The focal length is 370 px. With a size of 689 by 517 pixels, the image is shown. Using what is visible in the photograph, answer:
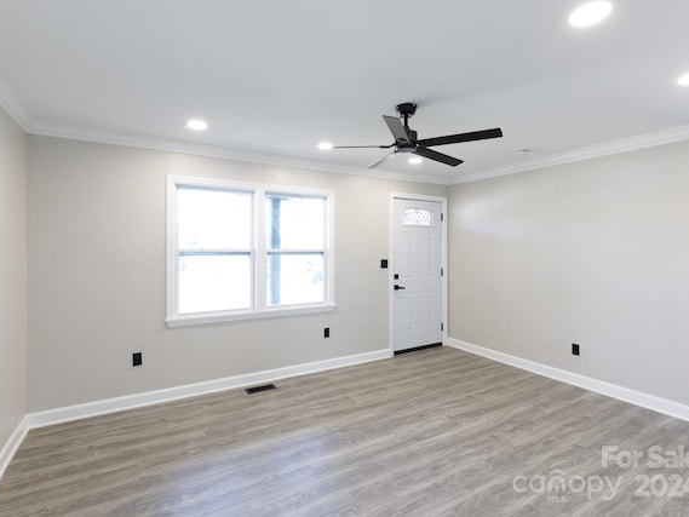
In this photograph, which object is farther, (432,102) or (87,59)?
(432,102)

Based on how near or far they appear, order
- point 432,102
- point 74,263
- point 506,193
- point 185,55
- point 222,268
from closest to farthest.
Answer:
point 185,55 → point 432,102 → point 74,263 → point 222,268 → point 506,193

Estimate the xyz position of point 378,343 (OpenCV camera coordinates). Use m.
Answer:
(0.44, 1.10, 4.85)

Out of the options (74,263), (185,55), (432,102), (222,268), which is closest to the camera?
(185,55)

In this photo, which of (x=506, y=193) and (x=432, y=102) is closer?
(x=432, y=102)

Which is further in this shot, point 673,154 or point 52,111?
point 673,154

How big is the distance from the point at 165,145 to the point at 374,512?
3407 mm

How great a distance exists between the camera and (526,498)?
220cm

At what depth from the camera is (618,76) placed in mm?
2255

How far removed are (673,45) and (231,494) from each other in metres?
3.40

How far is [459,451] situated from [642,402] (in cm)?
206

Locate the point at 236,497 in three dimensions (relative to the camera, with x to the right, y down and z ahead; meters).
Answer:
(-0.63, 1.40, 2.18)

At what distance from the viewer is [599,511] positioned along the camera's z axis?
6.89ft

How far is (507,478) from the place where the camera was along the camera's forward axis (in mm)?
2377

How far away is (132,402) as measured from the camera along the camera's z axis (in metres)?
3.36

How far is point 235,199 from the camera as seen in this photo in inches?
156

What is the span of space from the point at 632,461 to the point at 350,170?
3684 mm

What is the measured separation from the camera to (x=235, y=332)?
388cm

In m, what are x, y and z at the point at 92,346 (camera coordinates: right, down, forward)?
(-2.19, 0.77, 3.22)

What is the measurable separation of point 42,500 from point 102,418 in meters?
1.08

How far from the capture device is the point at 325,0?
5.13 feet

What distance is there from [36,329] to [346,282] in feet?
9.84

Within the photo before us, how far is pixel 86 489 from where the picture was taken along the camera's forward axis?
2229mm
